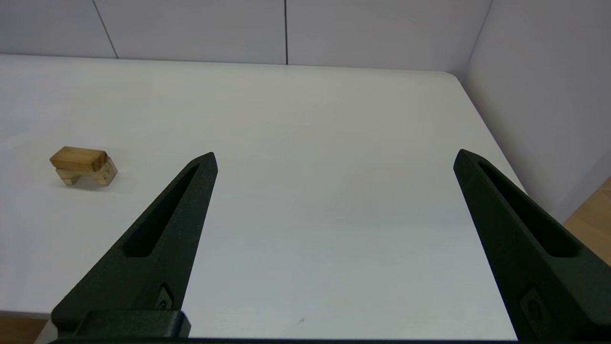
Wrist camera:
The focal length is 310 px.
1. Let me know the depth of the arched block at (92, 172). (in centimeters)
41.2
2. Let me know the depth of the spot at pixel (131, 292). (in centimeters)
6.6
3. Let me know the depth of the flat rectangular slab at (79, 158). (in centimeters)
40.8
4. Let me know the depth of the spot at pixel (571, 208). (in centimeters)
40.4
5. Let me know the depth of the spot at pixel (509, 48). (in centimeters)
52.5
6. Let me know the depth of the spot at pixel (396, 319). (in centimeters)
30.2
